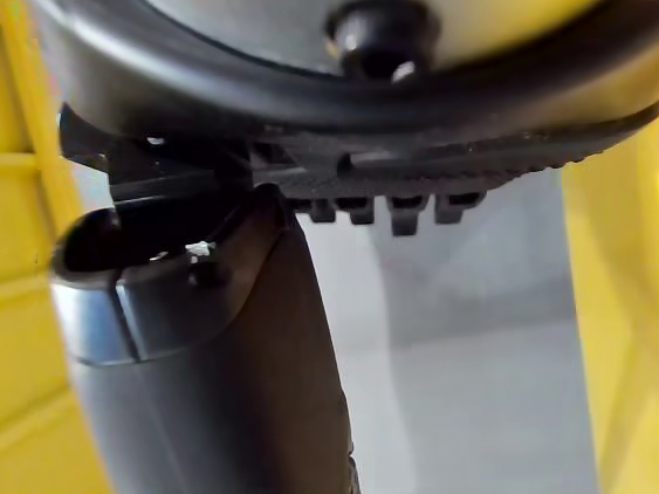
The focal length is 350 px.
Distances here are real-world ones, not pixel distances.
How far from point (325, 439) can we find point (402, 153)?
62 millimetres

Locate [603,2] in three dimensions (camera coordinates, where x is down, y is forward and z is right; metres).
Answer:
(-0.034, 0.047, 0.039)

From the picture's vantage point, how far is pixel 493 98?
0.053 metres

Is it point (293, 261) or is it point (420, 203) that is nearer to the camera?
point (293, 261)

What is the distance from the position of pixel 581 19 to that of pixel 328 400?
8.1 centimetres

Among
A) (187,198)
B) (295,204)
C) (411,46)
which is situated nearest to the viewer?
(411,46)

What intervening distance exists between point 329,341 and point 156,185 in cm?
4.9

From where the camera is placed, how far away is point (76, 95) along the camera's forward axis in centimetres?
6.0

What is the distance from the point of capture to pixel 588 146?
0.069 metres

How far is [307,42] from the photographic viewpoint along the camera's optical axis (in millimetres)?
49

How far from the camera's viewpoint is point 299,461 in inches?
2.60

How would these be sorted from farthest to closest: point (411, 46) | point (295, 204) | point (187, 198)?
point (295, 204) → point (187, 198) → point (411, 46)

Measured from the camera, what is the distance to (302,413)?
0.067 meters

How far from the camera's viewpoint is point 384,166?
0.076 meters

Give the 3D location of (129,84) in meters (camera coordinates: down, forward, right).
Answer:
(-0.024, 0.054, -0.030)

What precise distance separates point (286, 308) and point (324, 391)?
0.077 feet

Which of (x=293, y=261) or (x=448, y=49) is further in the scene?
(x=293, y=261)

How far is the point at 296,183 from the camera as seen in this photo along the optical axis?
0.084 meters

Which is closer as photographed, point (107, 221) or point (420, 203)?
point (107, 221)

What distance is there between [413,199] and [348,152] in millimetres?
51

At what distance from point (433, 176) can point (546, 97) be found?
0.030 metres

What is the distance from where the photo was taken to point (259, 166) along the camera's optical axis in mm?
74

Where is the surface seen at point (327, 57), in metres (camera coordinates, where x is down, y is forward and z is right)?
(-0.027, 0.051, 0.000)
